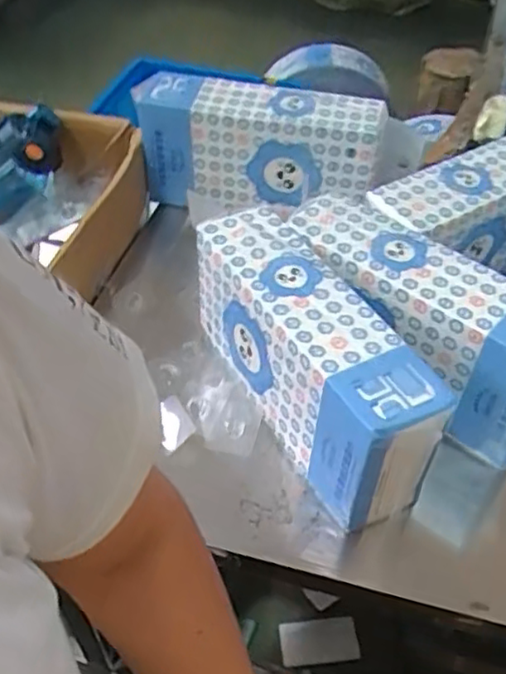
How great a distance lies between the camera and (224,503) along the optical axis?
2.107 ft

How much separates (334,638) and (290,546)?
2.670 ft

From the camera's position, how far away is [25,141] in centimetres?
87.8

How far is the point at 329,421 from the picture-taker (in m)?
0.57

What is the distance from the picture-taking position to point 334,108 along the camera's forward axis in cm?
84.9

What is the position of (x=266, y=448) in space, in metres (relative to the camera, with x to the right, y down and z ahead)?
(0.014, 0.119, 0.704)

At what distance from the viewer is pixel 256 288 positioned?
62.8cm

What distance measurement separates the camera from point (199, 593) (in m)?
0.39

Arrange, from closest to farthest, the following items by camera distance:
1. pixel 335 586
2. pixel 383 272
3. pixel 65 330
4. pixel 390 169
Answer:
pixel 65 330 < pixel 335 586 < pixel 383 272 < pixel 390 169

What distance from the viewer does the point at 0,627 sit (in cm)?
22.5

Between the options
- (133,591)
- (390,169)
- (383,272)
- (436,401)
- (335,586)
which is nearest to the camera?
(133,591)

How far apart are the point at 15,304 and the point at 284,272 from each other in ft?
1.35

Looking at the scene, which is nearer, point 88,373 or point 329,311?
point 88,373

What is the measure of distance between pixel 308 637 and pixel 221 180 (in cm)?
92.0

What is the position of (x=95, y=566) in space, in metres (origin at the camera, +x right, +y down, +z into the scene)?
(-0.091, 0.134, 0.382)

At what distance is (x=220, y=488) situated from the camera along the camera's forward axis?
2.135 feet

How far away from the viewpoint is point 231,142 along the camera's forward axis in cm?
86.2

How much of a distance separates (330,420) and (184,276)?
0.44 m

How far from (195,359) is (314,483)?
20.8cm

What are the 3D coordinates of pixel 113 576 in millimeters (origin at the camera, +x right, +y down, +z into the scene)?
(-82, 140, 384)

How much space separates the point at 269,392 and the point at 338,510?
13.4cm

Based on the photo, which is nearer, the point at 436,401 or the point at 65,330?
the point at 65,330

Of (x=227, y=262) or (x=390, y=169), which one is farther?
(x=390, y=169)
